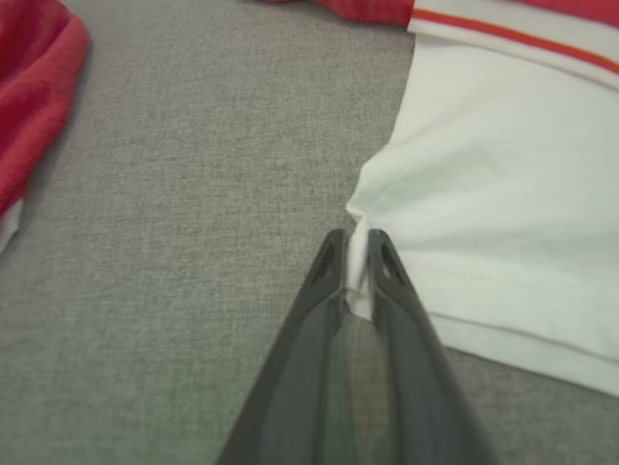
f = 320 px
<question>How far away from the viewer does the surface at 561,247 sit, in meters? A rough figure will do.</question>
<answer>0.08 m</answer>
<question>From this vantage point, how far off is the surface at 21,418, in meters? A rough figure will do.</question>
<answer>0.10 m</answer>
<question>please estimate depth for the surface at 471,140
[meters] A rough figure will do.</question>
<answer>0.10 m</answer>
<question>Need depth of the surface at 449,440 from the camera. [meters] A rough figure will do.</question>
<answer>0.05 m</answer>
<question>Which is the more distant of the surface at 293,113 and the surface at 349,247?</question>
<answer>the surface at 293,113</answer>
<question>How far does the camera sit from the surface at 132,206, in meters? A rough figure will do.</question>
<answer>0.12 m</answer>
